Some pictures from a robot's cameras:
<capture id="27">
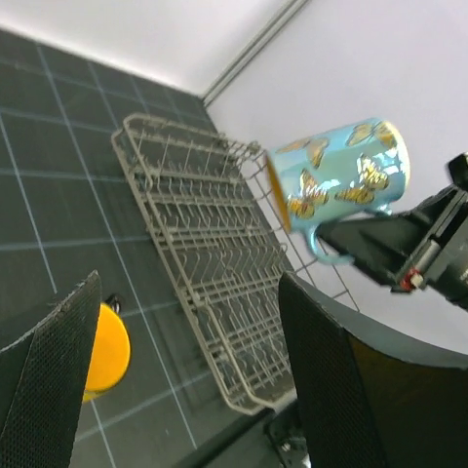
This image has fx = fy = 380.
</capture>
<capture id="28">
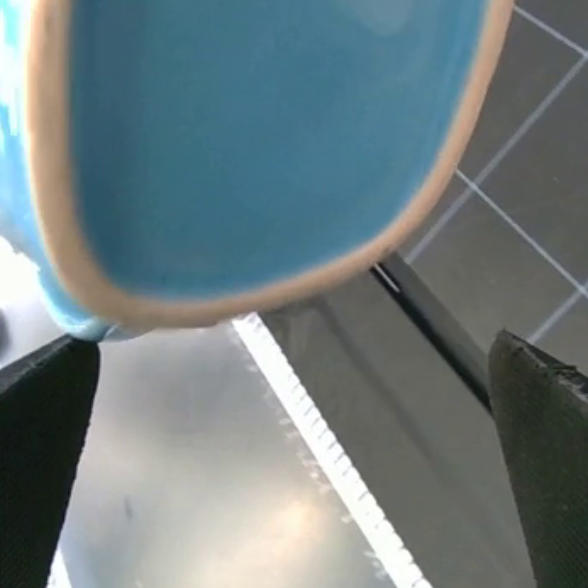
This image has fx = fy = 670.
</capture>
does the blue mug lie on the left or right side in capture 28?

left

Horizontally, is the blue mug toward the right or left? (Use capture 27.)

right

